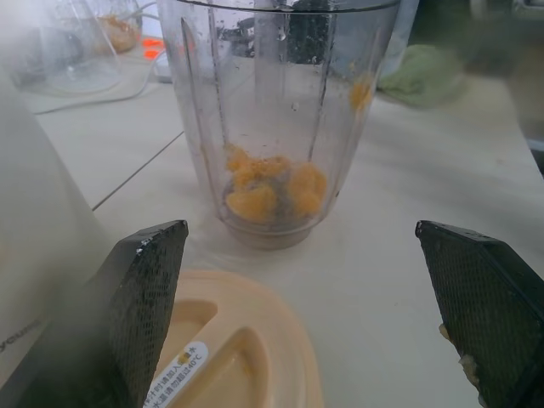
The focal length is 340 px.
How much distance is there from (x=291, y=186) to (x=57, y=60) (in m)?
0.43

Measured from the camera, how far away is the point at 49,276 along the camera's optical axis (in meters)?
0.16

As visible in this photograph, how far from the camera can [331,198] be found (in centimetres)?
24.0

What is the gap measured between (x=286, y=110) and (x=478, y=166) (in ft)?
0.93

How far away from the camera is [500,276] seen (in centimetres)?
6.5

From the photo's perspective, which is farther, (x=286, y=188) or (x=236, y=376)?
(x=286, y=188)

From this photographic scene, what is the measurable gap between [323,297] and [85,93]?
408 millimetres

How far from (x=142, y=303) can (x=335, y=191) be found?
187 millimetres

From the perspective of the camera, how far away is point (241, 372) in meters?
0.16

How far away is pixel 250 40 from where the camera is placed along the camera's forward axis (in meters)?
0.14

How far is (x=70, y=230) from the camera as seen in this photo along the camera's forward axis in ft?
0.57

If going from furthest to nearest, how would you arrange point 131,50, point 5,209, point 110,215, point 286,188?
1. point 131,50
2. point 110,215
3. point 286,188
4. point 5,209

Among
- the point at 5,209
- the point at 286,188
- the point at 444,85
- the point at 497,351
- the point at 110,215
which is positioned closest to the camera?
the point at 497,351

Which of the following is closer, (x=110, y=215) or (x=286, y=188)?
(x=286, y=188)

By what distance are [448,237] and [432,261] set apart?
0.037 feet

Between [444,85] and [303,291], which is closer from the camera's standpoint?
[303,291]

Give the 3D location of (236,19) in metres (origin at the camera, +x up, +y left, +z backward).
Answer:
(0.073, 0.014, -0.132)

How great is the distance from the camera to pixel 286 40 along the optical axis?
13.7cm

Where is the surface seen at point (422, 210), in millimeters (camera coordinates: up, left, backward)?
(-6, -131, -287)

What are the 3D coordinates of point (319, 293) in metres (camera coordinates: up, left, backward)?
(-0.059, -0.031, -0.218)

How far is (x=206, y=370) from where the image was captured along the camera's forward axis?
151mm

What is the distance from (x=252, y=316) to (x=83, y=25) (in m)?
0.49

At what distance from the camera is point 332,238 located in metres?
0.26
